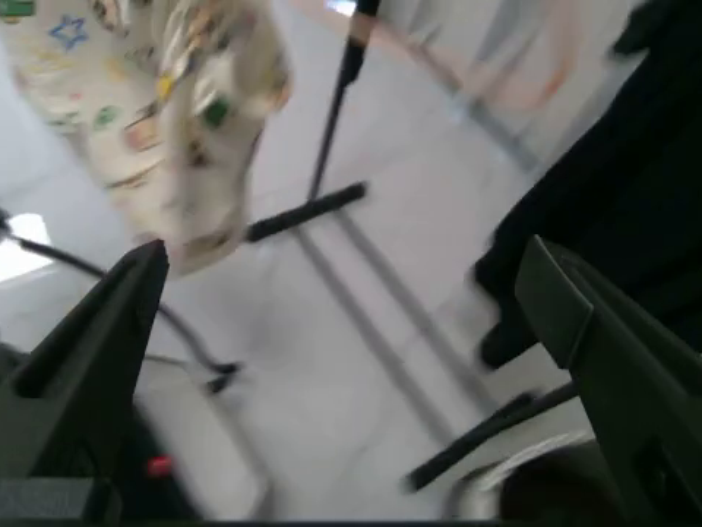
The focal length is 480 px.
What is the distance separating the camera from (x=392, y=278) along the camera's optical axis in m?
1.296

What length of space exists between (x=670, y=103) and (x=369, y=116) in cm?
114.2

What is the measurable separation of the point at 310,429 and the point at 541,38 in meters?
1.295

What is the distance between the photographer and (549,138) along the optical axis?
1567 millimetres

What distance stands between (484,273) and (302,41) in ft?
4.179

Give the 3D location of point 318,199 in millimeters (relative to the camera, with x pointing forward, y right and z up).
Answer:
(1326, -95, 178)

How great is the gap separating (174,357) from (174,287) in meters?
0.180

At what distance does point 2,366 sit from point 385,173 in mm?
1301

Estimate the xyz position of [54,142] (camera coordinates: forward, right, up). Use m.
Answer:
(1.247, -0.831, 0.340)

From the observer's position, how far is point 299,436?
1020 mm

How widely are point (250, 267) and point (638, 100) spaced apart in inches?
34.61

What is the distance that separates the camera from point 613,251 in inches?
22.11

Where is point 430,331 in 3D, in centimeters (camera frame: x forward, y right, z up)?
(123.8, 20.2, -17.5)

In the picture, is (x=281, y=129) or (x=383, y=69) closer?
(x=281, y=129)

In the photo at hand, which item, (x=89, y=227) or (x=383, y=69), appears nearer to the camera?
(x=89, y=227)

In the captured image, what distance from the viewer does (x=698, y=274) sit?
434 millimetres

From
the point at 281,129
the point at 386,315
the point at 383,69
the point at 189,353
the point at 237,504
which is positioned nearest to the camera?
the point at 237,504

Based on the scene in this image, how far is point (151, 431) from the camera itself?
0.728 meters

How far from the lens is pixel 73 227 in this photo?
1.138m

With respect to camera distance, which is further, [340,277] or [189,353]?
[340,277]

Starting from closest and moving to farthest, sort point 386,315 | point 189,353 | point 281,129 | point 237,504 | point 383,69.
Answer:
point 237,504 → point 189,353 → point 386,315 → point 281,129 → point 383,69

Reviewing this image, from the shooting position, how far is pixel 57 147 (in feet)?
4.069

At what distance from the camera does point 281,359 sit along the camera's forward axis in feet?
3.614
